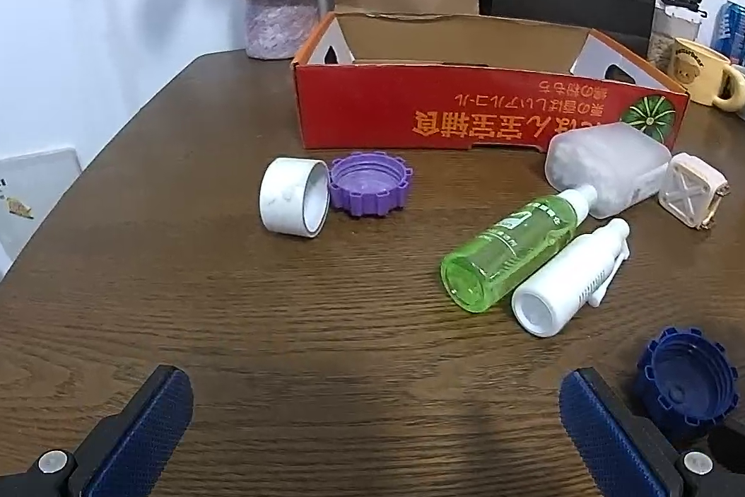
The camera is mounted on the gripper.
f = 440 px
Q: From the camera's point of view, is the white cap at 297,186 or the purple ridged cap at 367,183 farther away?
A: It would be the purple ridged cap.
Q: Please check if the purple ridged cap at 367,183's width goes beyond 30 millimeters. Write 1 for yes and 0 for no.
A: 1
